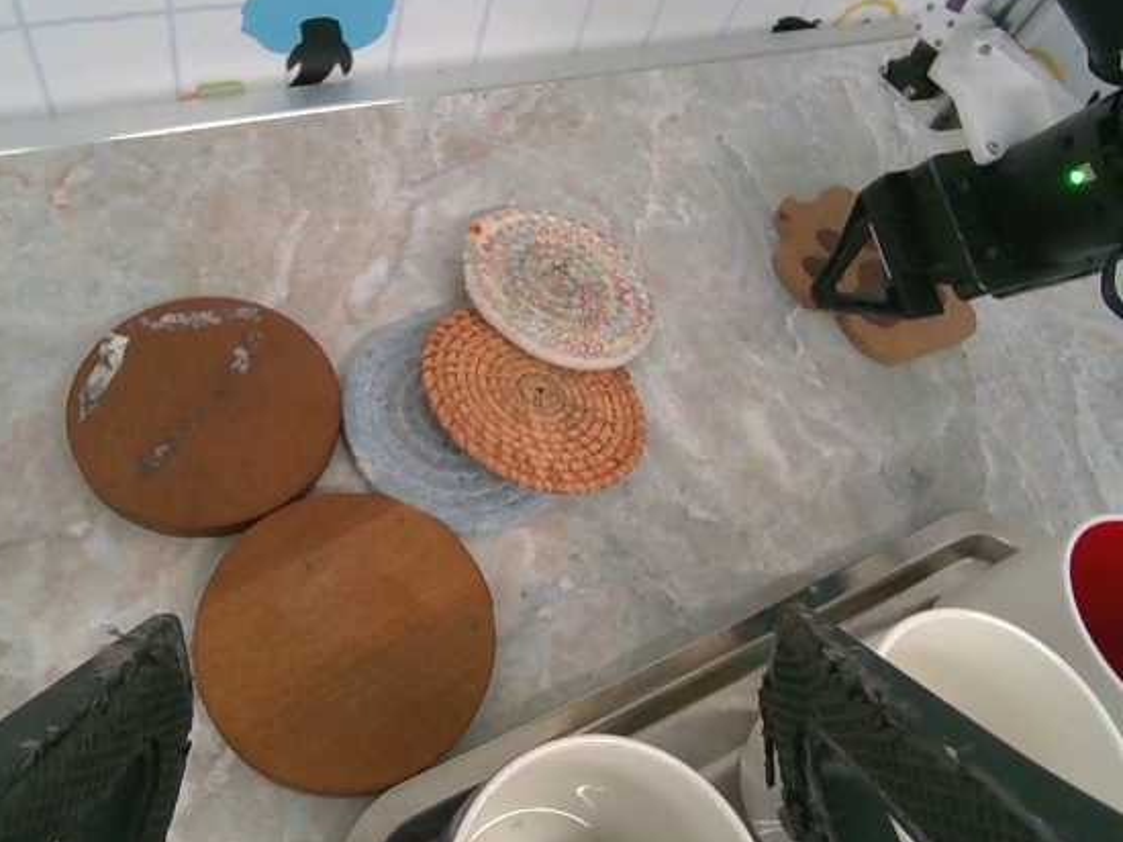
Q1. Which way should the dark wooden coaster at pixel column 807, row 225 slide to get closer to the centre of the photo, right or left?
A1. Left.

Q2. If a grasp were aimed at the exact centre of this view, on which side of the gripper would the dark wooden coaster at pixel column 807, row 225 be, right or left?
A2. Right.

